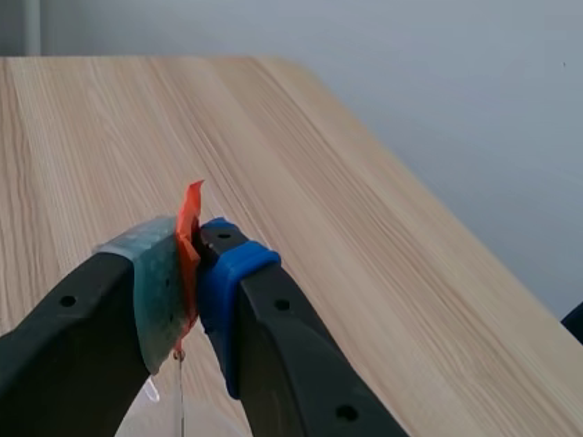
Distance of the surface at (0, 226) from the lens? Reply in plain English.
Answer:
The surface at (0, 226) sits about 41.6 cm away.
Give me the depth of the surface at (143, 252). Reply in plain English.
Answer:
It's about 10.4 cm away.
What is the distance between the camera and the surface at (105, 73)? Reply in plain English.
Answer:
The camera is 63.7 cm from the surface at (105, 73).
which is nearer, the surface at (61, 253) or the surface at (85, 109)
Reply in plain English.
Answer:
The surface at (61, 253) sits closer.
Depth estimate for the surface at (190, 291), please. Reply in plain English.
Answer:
Approximately 12.0 cm.
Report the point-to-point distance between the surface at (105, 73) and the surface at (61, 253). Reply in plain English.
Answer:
~30.6 cm
